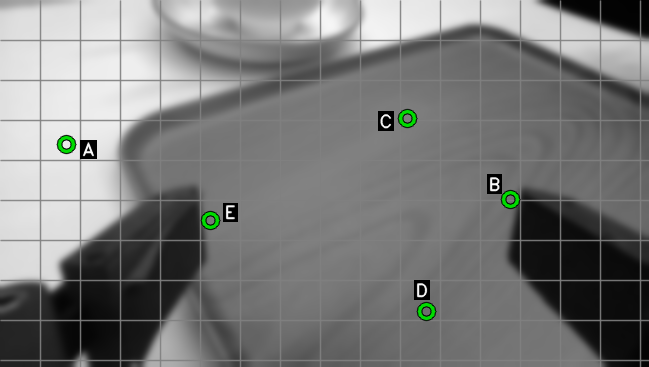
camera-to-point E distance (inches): 6.6
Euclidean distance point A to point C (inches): 8.6
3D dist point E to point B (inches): 6.8
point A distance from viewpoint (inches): 7.5
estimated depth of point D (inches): 5.8
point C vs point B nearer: point B
